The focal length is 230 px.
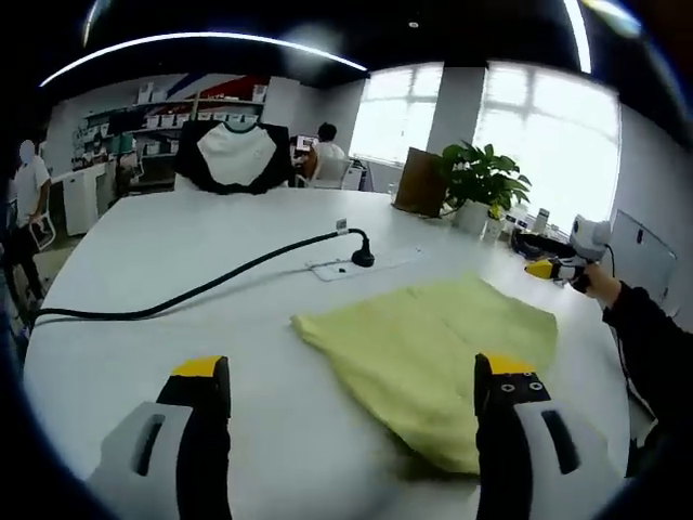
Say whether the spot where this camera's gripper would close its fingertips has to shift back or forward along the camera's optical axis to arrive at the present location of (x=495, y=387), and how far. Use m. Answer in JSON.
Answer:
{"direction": "back", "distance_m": 0.055}

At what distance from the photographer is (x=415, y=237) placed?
22.49 inches

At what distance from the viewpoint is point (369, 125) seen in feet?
11.34

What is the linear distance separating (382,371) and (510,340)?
196 millimetres

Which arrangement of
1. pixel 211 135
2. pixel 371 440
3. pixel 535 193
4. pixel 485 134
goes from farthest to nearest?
pixel 485 134
pixel 535 193
pixel 211 135
pixel 371 440

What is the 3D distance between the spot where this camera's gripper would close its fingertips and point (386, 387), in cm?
7.3

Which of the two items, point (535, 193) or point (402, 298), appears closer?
point (402, 298)

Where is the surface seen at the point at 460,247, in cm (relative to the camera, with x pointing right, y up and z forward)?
(30.1, 2.6, 59.3)

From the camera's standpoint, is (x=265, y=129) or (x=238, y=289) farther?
(x=265, y=129)

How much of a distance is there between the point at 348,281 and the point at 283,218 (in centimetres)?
26.7

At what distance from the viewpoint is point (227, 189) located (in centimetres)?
61.8

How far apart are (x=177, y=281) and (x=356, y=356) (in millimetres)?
230

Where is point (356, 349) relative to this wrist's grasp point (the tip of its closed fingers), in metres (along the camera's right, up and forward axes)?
(0.005, -0.035, 0.074)

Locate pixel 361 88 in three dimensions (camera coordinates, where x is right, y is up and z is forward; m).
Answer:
(0.130, 3.215, 3.474)

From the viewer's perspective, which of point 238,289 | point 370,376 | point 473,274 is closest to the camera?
point 370,376

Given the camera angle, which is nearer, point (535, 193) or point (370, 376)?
point (370, 376)

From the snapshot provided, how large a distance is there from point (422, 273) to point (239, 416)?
348mm

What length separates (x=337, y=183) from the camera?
258.8 centimetres

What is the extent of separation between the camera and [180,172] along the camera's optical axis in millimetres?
562

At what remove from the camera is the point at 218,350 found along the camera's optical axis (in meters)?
0.16

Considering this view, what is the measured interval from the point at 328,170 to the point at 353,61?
2.38 meters

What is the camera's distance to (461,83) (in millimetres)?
2003

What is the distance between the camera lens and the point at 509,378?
7.2 cm

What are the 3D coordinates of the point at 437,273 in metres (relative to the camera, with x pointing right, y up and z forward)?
(0.154, -0.031, 0.398)

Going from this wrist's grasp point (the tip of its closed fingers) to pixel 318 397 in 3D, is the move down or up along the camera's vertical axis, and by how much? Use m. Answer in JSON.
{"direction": "down", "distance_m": 0.056}

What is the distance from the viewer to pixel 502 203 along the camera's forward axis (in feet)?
2.44

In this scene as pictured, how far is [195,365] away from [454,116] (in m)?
3.09
